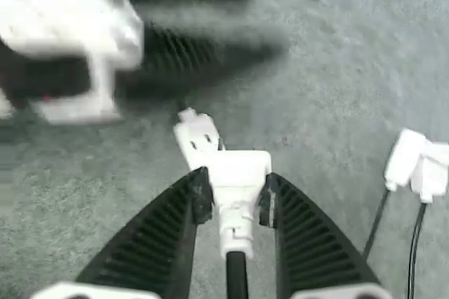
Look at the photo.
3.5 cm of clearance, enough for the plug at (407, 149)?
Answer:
Yes.
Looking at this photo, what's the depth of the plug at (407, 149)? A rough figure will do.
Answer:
~32 cm.
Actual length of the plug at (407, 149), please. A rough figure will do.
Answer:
~6 cm.
